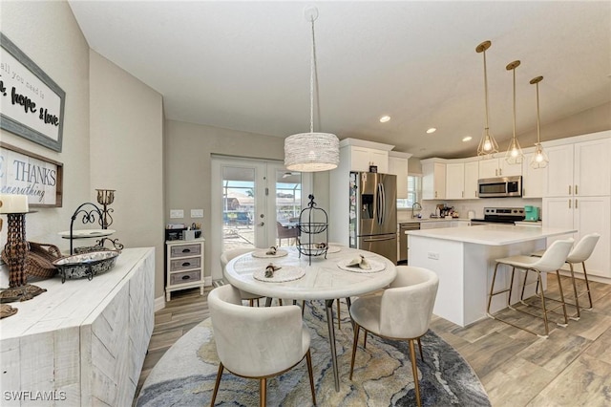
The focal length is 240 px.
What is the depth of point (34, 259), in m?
1.235
